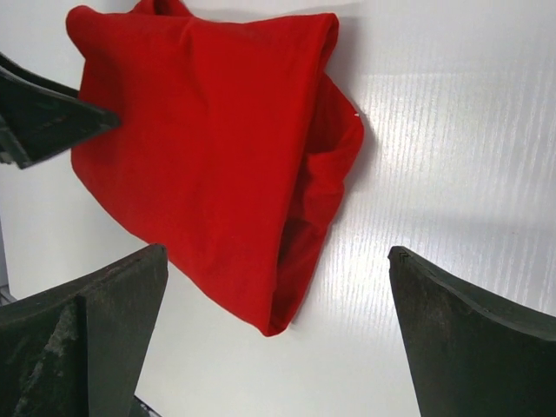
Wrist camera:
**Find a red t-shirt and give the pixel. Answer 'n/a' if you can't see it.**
x=211, y=140

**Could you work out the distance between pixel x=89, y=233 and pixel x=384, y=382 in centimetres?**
About 39 centimeters.

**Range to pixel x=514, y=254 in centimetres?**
About 19 centimeters.

